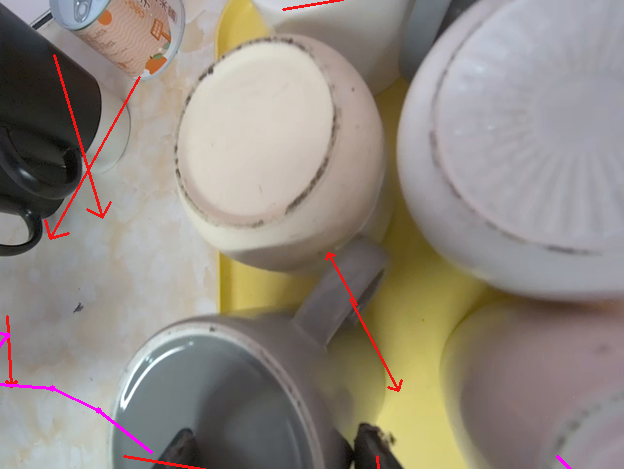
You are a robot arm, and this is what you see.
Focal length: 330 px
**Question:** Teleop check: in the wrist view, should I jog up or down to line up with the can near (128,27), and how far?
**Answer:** 0.120 m up

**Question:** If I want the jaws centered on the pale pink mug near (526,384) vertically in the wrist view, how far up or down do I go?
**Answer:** 0.022 m up

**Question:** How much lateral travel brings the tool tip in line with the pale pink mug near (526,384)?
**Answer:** 0.067 m right

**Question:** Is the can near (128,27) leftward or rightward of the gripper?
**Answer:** left

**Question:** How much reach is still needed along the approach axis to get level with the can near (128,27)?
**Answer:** around 0.218 m

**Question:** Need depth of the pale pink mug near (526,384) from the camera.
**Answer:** around 0.085 m

